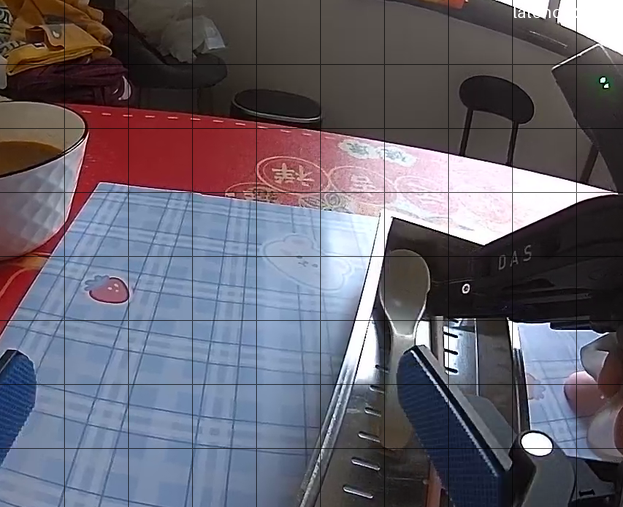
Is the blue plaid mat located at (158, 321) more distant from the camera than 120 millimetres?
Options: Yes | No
Yes

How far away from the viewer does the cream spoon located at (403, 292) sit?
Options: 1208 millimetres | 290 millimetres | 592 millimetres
290 millimetres

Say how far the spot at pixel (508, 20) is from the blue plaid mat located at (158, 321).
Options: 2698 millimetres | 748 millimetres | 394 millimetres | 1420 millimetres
1420 millimetres

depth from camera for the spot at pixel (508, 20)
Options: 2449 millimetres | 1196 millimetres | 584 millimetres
1196 millimetres

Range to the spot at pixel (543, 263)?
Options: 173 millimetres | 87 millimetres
173 millimetres

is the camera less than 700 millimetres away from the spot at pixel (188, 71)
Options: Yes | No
No

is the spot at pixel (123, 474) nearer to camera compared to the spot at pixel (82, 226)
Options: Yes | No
Yes

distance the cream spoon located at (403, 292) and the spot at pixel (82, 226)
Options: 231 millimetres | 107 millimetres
231 millimetres

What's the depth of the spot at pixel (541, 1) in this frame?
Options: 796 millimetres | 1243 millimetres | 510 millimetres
1243 millimetres

